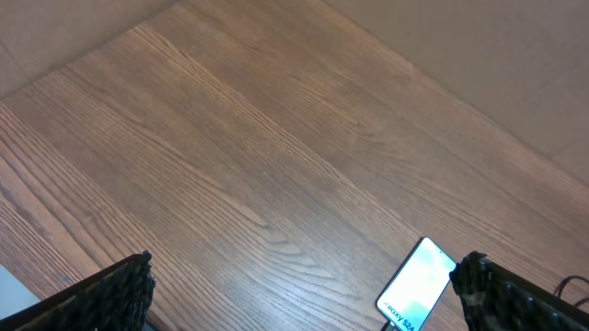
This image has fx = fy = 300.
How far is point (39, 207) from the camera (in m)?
0.424
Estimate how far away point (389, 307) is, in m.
0.468
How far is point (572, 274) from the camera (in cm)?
56.9
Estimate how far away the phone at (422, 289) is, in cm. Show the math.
Real span: about 7.8 cm
Opposite edges: (397, 272), (436, 300)
Span in the image = sqrt((436 - 397)^2 + (300 - 272)^2) = 48 px
Distance = focal length * real span / span in the image = 300 * 7.8 / 48 = 48.8 cm
